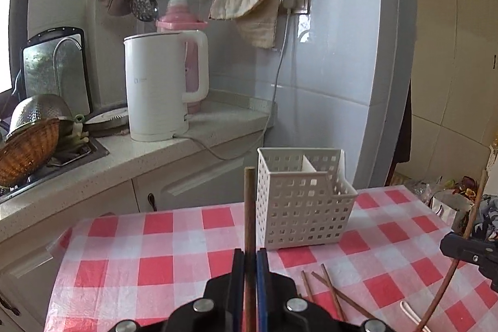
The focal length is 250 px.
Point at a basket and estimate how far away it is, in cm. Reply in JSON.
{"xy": [304, 196], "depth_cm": 34.9}
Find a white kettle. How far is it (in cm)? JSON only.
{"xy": [155, 58], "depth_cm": 44.3}
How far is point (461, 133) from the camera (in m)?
1.568
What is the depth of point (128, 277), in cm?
33.5
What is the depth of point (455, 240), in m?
0.160
